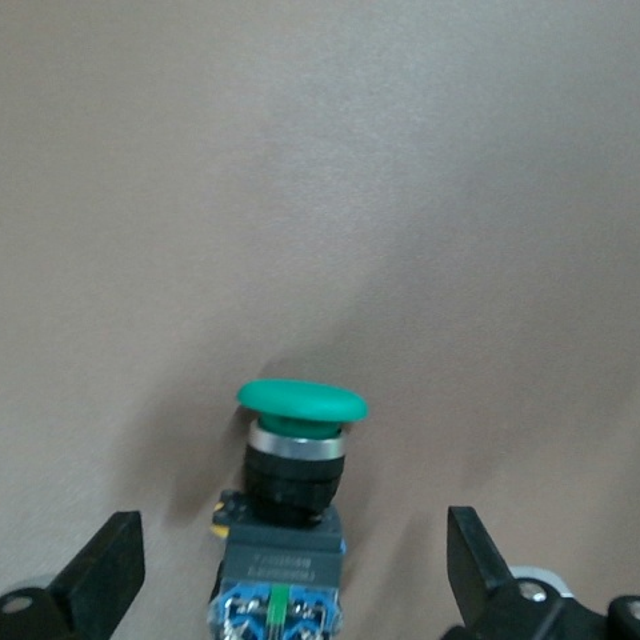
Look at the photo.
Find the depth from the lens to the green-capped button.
14.2 centimeters, roughly.
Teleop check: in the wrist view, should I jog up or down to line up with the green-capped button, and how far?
4.2 centimeters up in the tool frame.
